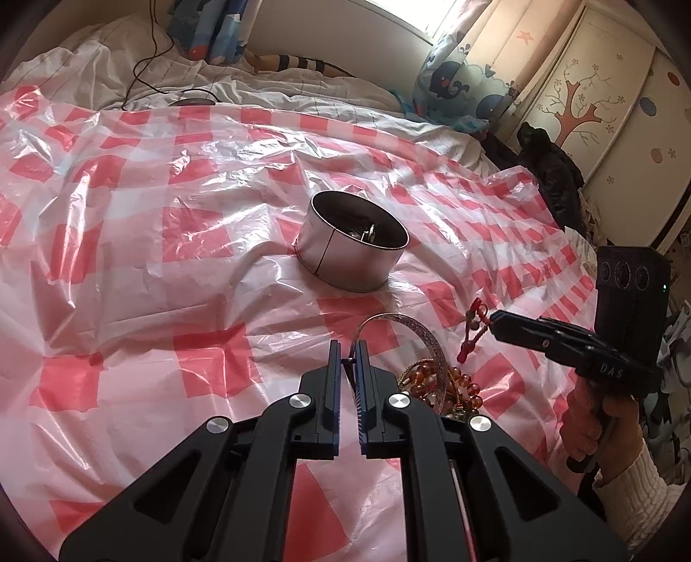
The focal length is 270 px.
**Question:** Pixel (513,427) — depth in cm? Answer in a sentence.
**Answer:** Pixel (513,427) sits about 17.7 cm away.

**Question:** Please report the distance between the lens and pixel (282,401). (in cm) Tell me briefly.
**Answer:** Maybe 7.8 cm.

**Question:** From where the camera sits, does pixel (455,255) lie nearer than pixel (147,264)? Answer yes or no.
**Answer:** No.

